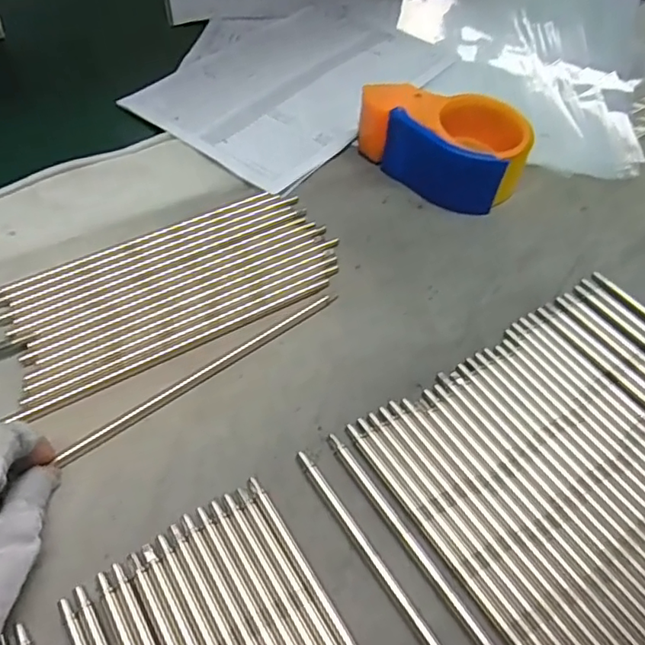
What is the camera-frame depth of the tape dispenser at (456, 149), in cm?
46.7
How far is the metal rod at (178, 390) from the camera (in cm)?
36.1
